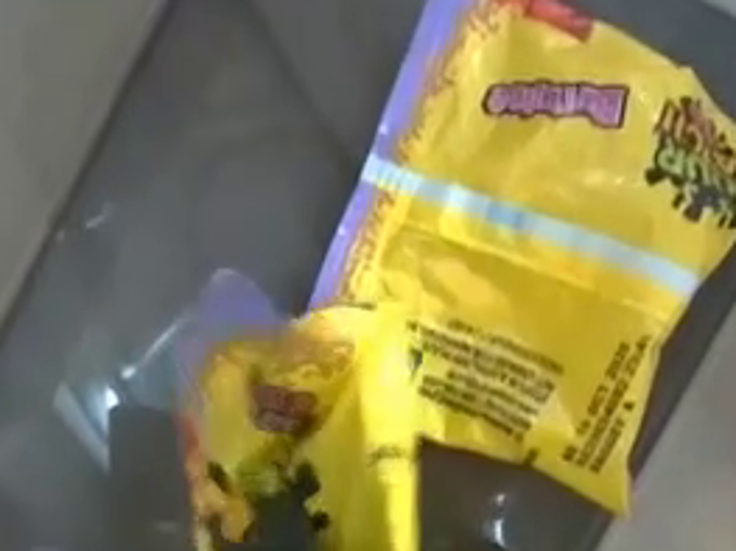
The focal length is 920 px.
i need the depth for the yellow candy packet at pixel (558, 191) around 5.9 in
